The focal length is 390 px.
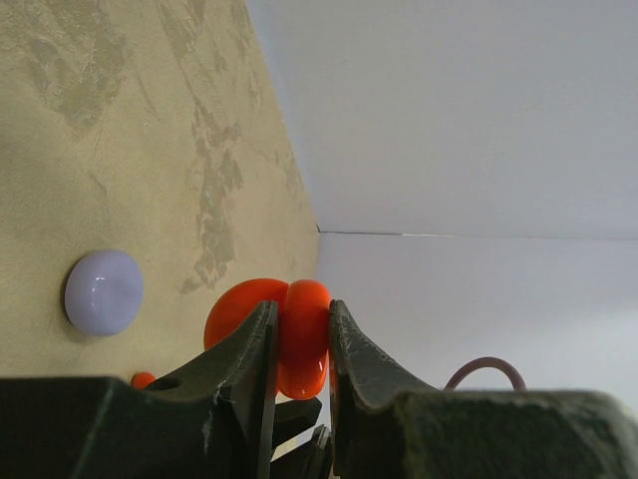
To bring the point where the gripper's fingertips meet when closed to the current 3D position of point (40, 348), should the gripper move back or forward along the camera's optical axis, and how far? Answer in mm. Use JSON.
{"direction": "forward", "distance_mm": 43}

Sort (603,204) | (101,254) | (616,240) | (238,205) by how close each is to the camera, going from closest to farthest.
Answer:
1. (101,254)
2. (238,205)
3. (603,204)
4. (616,240)

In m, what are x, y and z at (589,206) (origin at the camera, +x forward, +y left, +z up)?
(0.815, -0.564, 0.078)

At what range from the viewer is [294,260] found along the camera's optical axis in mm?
722

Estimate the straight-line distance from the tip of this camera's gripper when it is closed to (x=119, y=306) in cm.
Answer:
13.0

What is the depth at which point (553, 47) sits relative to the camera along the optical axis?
49.9cm

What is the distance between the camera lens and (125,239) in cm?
25.1

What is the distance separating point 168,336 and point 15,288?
5.56 inches

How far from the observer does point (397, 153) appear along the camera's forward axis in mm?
718

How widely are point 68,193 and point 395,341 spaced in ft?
2.543

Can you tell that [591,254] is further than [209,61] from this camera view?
Yes

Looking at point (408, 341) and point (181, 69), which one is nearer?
point (181, 69)

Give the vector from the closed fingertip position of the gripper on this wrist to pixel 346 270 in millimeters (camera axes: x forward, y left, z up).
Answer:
(823, -64, -45)

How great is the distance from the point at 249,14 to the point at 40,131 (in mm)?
352

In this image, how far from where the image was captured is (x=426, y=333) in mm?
876

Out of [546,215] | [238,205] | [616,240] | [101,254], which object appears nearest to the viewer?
[101,254]

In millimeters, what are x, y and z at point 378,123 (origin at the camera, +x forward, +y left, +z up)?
(651, -91, 201)

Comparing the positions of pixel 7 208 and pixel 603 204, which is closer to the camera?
pixel 7 208

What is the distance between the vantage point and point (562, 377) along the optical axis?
31.95 inches

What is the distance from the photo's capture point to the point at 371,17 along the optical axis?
18.92 inches

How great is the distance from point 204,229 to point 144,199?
0.094 m

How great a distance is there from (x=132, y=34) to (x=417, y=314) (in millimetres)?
791

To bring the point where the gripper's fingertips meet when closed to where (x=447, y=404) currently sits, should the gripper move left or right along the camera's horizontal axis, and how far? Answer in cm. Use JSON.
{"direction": "right", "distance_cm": 1.9}

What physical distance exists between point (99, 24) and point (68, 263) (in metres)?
0.139

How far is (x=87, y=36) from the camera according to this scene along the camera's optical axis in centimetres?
21.4

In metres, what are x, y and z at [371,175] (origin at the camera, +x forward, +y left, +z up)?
(0.786, -0.095, 0.137)

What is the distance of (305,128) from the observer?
0.674 m
